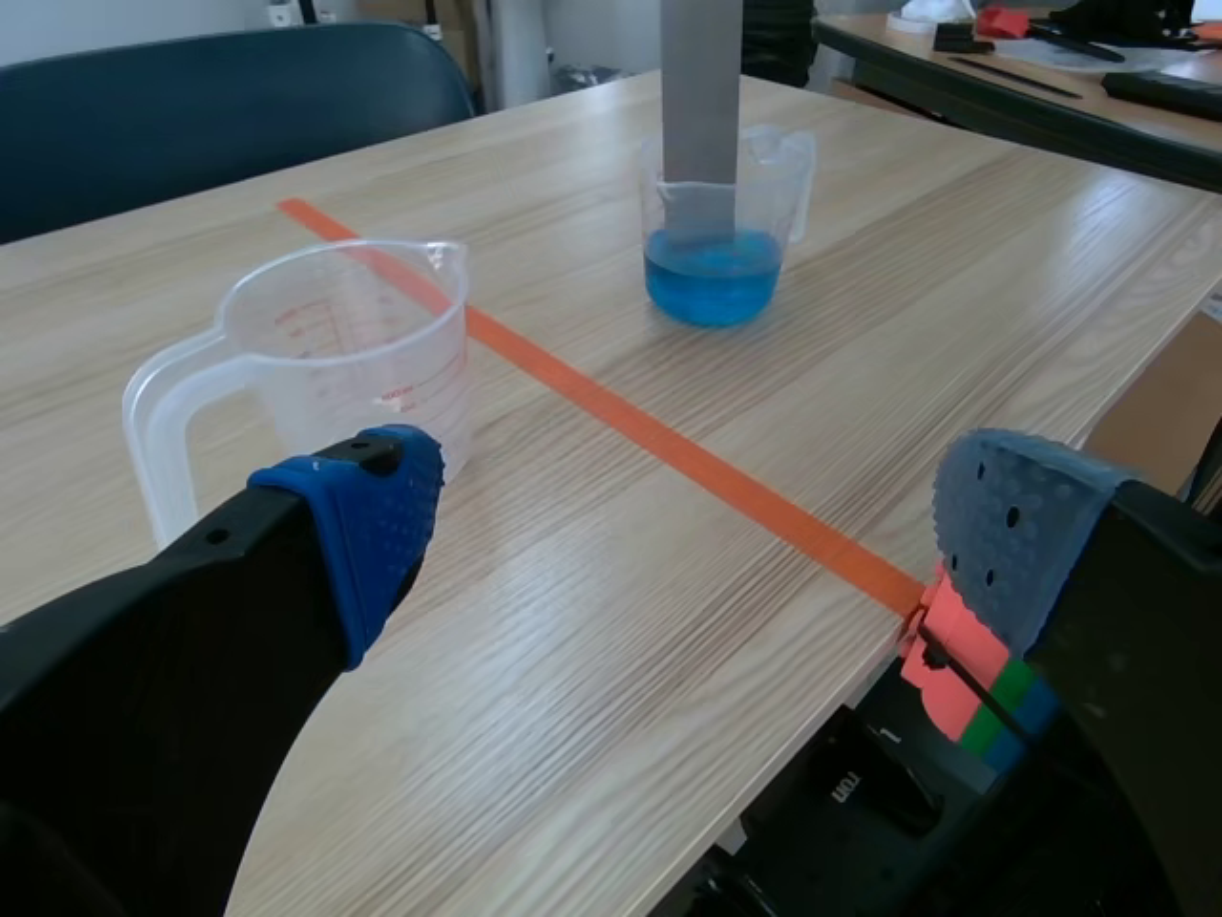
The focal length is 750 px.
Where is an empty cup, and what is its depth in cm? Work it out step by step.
Position in the image: (346, 375)
Edge pixels: (124, 422), (466, 343)
Apparent size = √((466 − 124)² + (422 − 343)²) = 351 px
True size ≈ 11.9 cm
Depth = focal length × true size / apparent size = 750 × 11.9 / 351 = 25.4 cm
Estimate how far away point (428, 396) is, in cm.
28.2
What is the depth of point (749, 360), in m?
0.409
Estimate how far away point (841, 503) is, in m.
0.324
